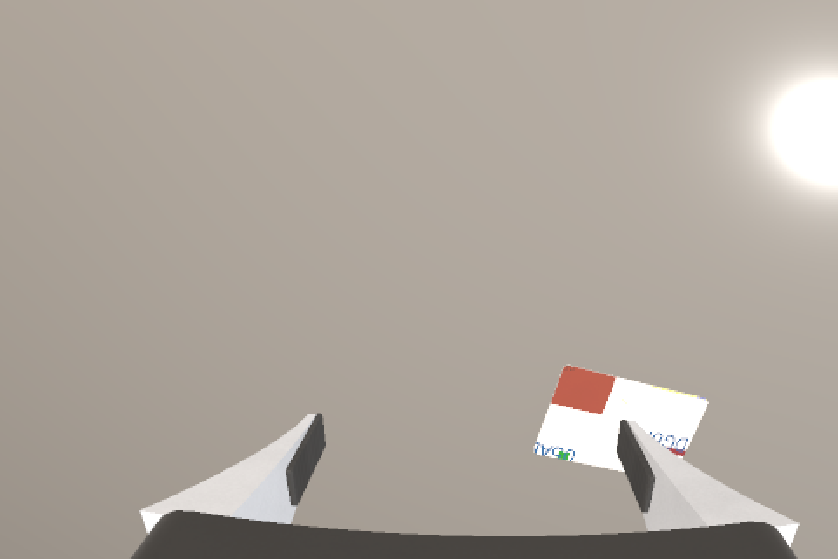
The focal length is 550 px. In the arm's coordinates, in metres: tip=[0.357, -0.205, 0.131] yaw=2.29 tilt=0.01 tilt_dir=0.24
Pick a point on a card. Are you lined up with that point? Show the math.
Card: at (598, 413)
Where the gripper would land: (474, 326)
Error right in the picture ≈ 0.066 m
Error up in the picture ≈ -0.048 m
Picture right, in the arm's axes = (cos(yaw), sin(yaw)) = (cos(2.29), sin(2.29)) = (-0.659, 0.752)
Picture up, in the arm's axes = (-sin(yaw), cos(yaw)) = (-0.752, -0.659)
Move = error right · picture right + error up · picture up = 0.066 · (-0.659, 0.752) + (-0.048) · (-0.752, -0.659) = (-0.007, 0.081) m
New position = tip + move = (0.357, -0.205) + (-0.007, 0.081) = (0.350, -0.124) m
Distance to move = √((-0.007)² + 0.081²) = 0.081 m
Lined up (within 0.02 m)? 0.081 ≥ 0.02, so no
